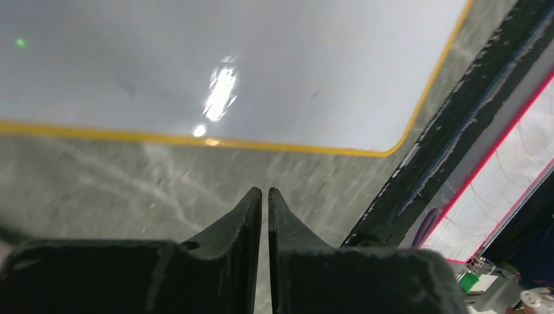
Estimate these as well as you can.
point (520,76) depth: 36.1 cm
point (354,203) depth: 33.0 cm
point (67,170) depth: 16.9 cm
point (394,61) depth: 24.9 cm
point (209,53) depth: 17.5 cm
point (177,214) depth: 22.1 cm
